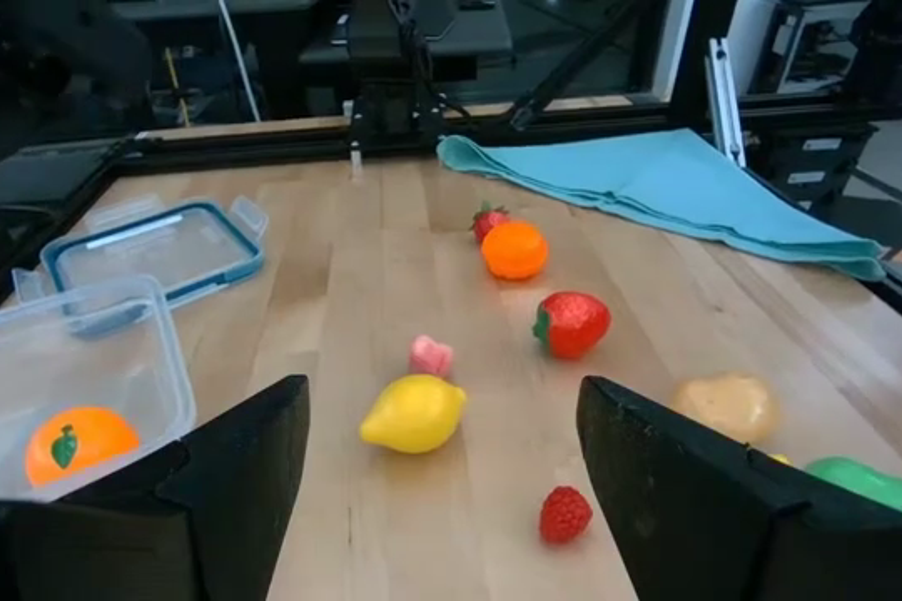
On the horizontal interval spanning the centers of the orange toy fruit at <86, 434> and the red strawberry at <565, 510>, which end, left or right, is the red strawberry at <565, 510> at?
right
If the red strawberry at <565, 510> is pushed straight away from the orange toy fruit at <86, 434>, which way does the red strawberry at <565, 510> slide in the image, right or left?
right
